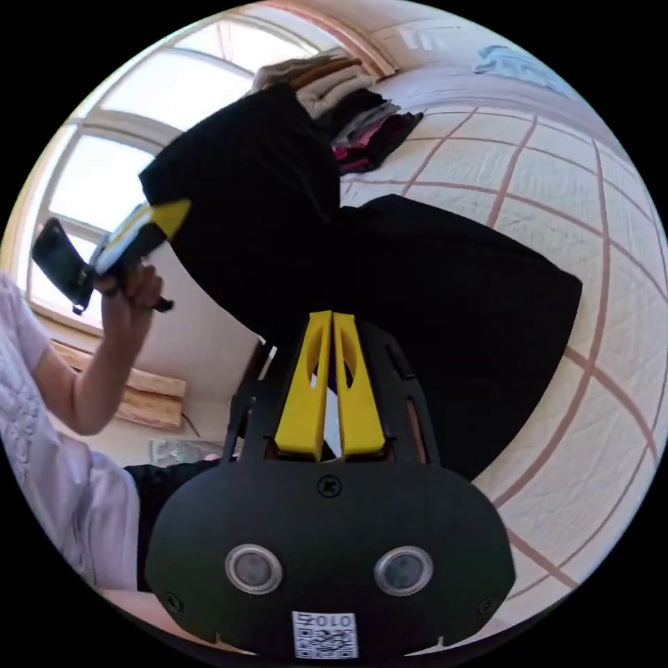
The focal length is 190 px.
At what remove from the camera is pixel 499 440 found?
0.137 meters
